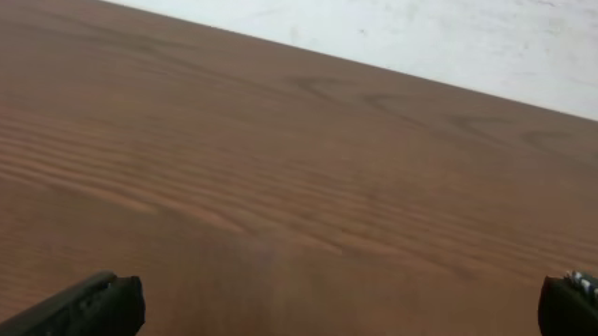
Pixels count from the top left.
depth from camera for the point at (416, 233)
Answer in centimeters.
Approximately 35.7 centimeters.

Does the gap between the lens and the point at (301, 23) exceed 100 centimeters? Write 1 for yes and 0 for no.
0

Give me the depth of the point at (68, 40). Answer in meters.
Roughly 0.505 meters from the viewpoint.

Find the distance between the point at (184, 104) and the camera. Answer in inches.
That's 17.6 inches.

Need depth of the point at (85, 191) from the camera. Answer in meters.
It's roughly 0.334 meters from the lens.

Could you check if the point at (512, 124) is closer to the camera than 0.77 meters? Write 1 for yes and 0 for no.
1

